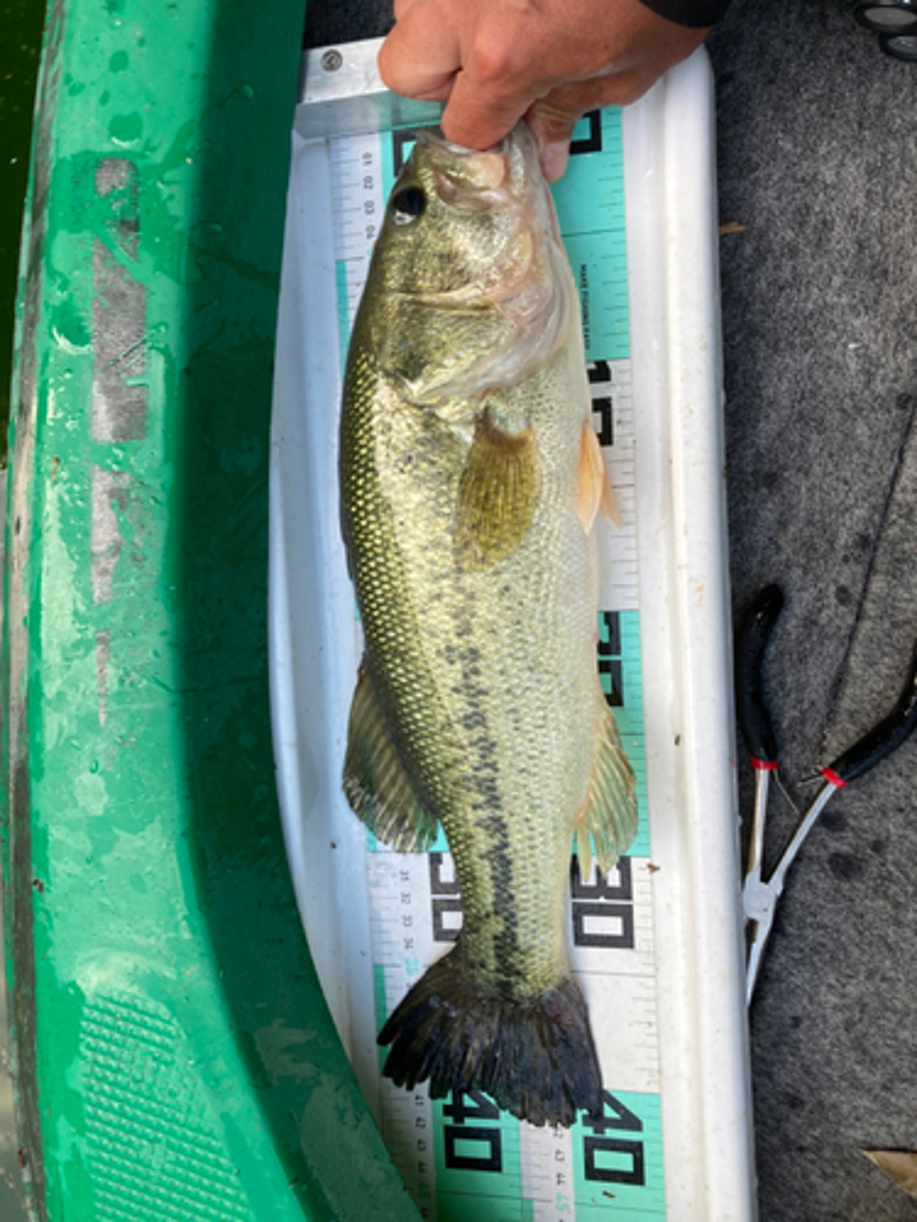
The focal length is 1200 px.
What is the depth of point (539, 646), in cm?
47.6
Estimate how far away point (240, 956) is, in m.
0.501
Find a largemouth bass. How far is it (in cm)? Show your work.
Position in the image: (480, 617)
Opposite edges: (451, 147), (517, 1115)
Apparent size = √((517 − 451)² + (1115 − 147)²) = 970 px
Physical size ≈ 38.6 cm
Depth = focal length × physical size ÷ apparent size = 1200 × 38.6 ÷ 970 = 47.8 cm
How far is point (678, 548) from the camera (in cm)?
52.4
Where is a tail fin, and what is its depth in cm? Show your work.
Position in the image: (497, 1044)
Opposite edges: (392, 1015), (600, 1074)
Apparent size = √((600 − 392)² + (1074 − 1015)²) = 216 px
Physical size ≈ 9.3 cm
Depth = focal length × physical size ÷ apparent size = 1200 × 9.3 ÷ 216 = 51.7 cm
